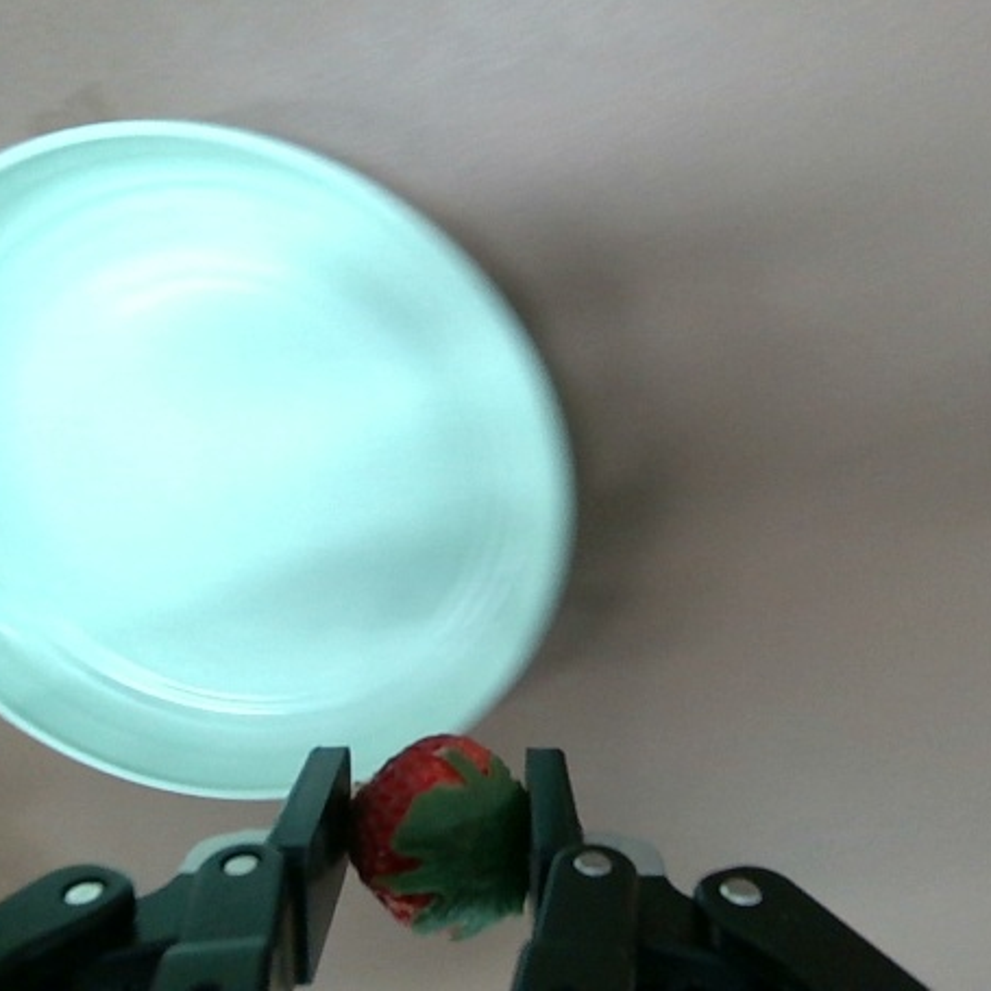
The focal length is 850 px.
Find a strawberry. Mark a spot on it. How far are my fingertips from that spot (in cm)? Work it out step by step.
Where the fingertips would meet: pixel (435, 796), depth: about 16.4 cm
Strawberry: pixel (434, 835), depth: about 13.6 cm
Ahead = object depth - fingertip depth = 13.6 - 16.4 = -2.8 cm
Right of the fingertips: about 0.2 cm
Down from the fingertips: about -0.5 cm
Total distance = sqrt(ahead^2 + right^2 + down^2) = sqrt((-2.8)^2 + 0.2^2 + (-0.5)^2) = 2.9 cm
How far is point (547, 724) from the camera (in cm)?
27.9
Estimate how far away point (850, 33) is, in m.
0.205
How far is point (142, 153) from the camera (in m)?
0.204
